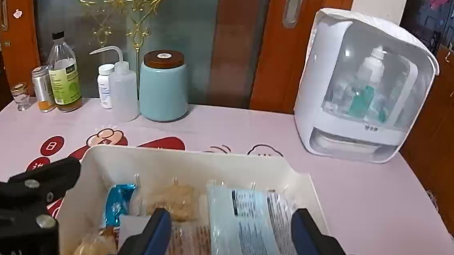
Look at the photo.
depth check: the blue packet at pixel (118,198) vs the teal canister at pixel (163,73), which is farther the teal canister
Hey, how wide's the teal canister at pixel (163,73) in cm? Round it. approx. 10cm
